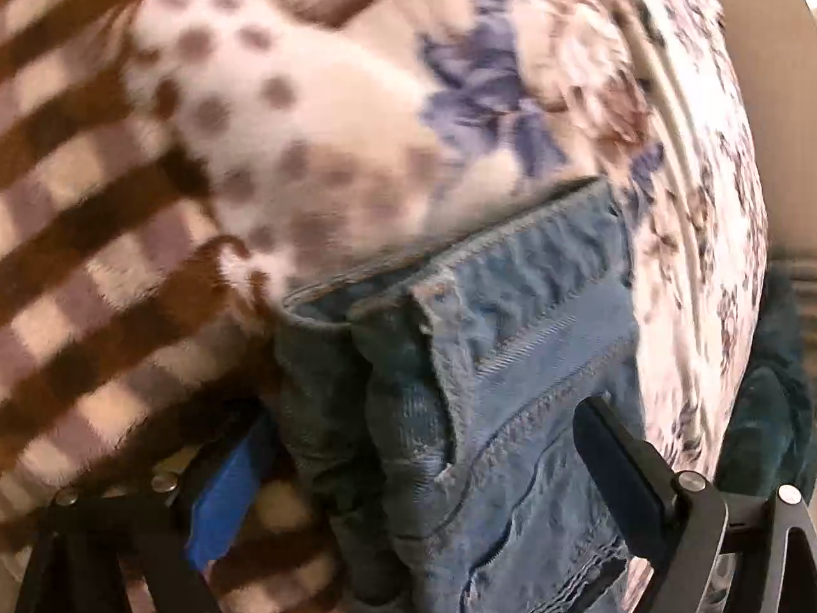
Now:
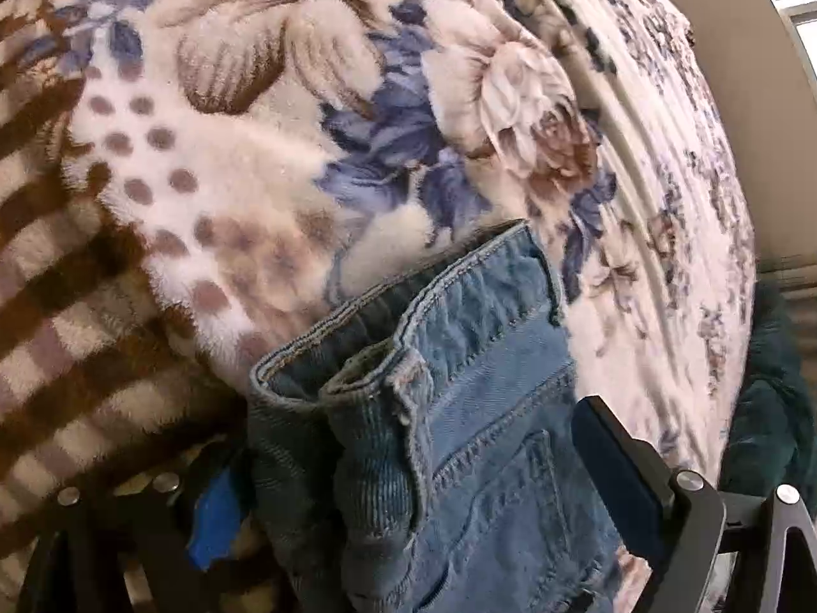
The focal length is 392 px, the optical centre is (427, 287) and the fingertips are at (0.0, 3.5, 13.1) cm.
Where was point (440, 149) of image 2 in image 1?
[520, 99]
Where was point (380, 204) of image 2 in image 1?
[475, 145]
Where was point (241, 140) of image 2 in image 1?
[340, 57]
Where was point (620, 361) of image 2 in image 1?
[661, 329]
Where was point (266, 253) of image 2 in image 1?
[366, 188]
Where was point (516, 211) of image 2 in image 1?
[588, 169]
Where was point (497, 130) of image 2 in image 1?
[569, 87]
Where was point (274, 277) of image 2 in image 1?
[372, 217]
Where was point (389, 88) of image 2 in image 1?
[479, 29]
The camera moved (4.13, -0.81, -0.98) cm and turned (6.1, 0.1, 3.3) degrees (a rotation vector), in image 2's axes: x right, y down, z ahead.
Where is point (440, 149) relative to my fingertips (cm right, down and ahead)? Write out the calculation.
Same point in image 1: (520, 99)
Lens distortion: too large to triangulate
Depth ≈ 21.2 cm
Right of the camera ≈ 0.7 cm
Down from the camera ≈ -7.8 cm
Offset = (right, down, depth) - fingertips = (0.7, -7.8, 21.2) - (0.0, 3.5, 13.1) = (0.7, -11.3, 8.1) cm
Between the fingers? no
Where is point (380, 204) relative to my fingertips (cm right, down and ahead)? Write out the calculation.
Same point in image 1: (475, 145)
Lens distortion: small
Corrected for the turn = (475, 145) rotated by (-6.1, -0.1, -3.3) degrees = (466, 188)
Shift in x = 466 - 380 = 86 px
Pixels from centre = 466 - 427 = 39 px
Depth = (focal length * move right - pixels from centre * move ahead) / shift = (392 * 4.13 - 39 * (-0.98)) / 86 = (1618.96 - (-38.22)) / 86 = 1657.18 / 86 = 19.3 cm
Right of the camera = (x - centre x) * depth / focal length = (380 - 427) * 19.3 / 392 = -2.3 cm
Down from the camera = (y - centre y) * depth / focal length = (204 - 287) * 19.3 / 392 = -4.1 cm
Offset = (right, down, depth) - fingertips = (-2.3, -4.1, 19.3) - (0.0, 3.5, 13.1) = (-2.3, -7.6, 6.2) cm
Between the fingers? no
